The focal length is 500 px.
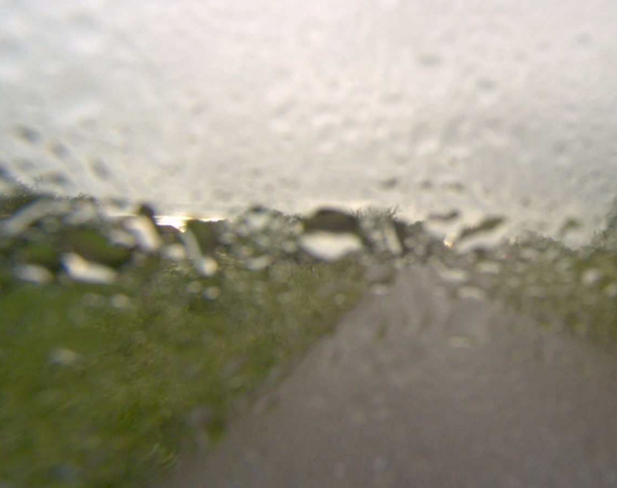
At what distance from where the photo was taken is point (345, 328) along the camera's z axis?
40.2 ft

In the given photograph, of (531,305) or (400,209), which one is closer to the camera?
(531,305)

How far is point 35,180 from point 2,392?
57.3 metres

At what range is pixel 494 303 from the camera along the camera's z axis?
1611 cm

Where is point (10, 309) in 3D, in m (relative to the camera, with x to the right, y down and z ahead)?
(-8.12, 1.93, 16.80)

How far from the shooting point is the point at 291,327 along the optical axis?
10.1 meters

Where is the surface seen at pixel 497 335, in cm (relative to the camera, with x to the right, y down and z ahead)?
(401, 192, 969)

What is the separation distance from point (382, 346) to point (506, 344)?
2376 mm

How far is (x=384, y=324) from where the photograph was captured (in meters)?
12.4

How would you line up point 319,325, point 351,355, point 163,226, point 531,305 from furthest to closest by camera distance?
1. point 163,226
2. point 531,305
3. point 319,325
4. point 351,355

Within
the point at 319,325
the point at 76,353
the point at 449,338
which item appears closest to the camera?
the point at 76,353

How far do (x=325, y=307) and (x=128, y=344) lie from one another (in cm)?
560

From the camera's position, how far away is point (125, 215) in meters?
78.2

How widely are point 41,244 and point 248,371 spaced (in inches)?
1949

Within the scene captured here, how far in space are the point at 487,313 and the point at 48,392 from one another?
10.7 m

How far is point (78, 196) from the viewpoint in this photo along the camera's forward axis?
2158 inches

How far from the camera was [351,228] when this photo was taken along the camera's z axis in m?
61.6

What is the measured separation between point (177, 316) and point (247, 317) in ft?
6.25

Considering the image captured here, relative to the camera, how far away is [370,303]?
17371mm

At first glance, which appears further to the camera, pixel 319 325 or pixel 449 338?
pixel 319 325

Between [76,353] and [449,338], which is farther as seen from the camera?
[449,338]

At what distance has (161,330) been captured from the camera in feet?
27.7

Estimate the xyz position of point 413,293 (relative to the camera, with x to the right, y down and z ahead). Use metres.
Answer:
(4.66, 2.10, 20.43)
